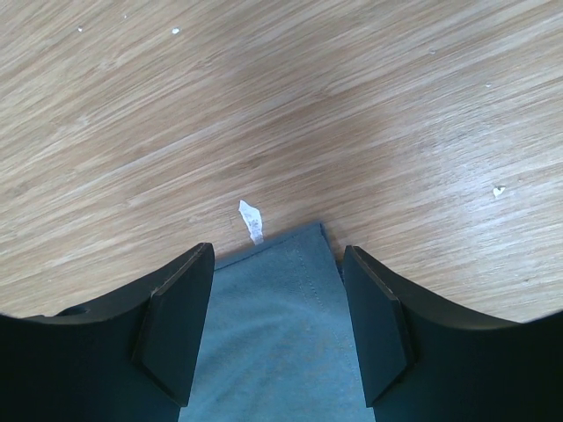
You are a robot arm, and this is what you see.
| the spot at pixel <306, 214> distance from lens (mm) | 176 |
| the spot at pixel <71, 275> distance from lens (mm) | 226 |
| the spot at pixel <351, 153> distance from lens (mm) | 161 |
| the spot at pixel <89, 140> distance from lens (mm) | 191 |
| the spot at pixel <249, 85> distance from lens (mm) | 162 |
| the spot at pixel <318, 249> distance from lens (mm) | 176 |
